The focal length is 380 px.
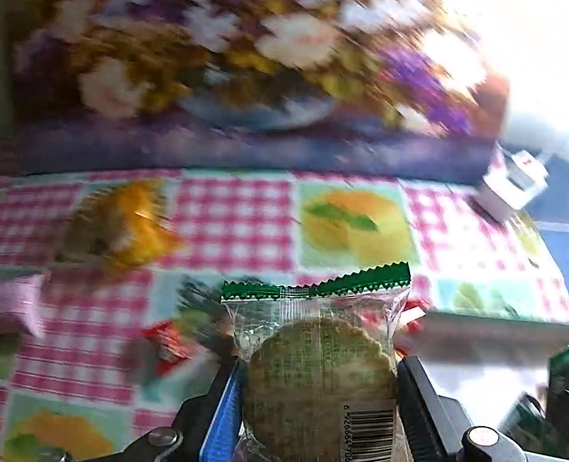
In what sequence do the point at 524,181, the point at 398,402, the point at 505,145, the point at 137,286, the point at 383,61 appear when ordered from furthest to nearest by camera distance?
the point at 505,145 → the point at 524,181 → the point at 383,61 → the point at 137,286 → the point at 398,402

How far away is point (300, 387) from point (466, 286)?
271mm

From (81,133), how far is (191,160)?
14.1cm

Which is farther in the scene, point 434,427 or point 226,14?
point 226,14

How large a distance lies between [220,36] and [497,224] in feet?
1.173

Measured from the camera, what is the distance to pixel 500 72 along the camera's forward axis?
34.1 cm

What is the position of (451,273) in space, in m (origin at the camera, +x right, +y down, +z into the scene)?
(0.157, 0.038, 0.331)

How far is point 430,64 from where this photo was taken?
34.5cm

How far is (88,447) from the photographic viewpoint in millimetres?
214

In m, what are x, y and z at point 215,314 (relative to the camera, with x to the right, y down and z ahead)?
(-0.056, 0.066, 0.295)

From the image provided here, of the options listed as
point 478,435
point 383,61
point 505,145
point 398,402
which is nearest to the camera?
point 478,435

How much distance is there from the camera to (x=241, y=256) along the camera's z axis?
33.5 cm

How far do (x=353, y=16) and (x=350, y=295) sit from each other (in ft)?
1.015

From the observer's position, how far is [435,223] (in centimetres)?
37.4

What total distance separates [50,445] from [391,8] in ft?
1.580

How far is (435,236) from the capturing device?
1.184 feet

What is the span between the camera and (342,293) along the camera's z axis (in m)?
0.125

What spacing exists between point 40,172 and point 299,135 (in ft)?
1.086

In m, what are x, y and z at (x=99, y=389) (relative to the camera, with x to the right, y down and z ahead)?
(-0.144, 0.116, 0.246)

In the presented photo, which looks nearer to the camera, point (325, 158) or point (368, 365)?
point (368, 365)

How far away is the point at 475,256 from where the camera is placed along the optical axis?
0.346m

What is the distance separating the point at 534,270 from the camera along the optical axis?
0.336 meters
